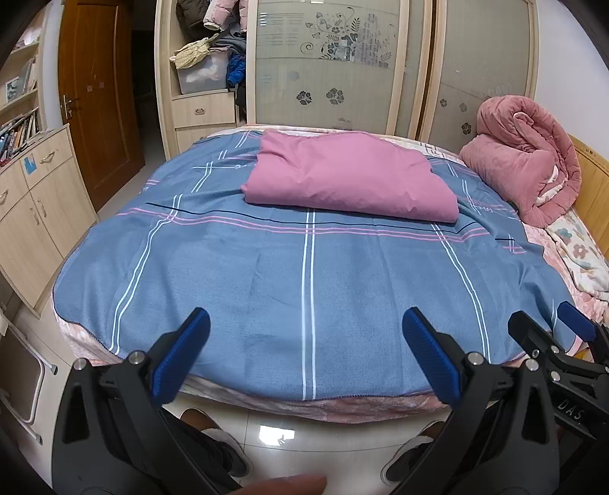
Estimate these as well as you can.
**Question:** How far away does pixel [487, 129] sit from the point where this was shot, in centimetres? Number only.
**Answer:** 80.3

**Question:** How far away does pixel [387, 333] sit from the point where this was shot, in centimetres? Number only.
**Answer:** 31.0

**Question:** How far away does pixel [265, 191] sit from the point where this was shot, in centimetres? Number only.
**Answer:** 49.0

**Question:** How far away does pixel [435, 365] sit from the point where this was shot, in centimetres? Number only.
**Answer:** 7.4

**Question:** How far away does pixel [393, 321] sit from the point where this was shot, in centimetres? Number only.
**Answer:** 32.2

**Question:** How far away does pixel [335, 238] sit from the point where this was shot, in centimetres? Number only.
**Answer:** 44.4

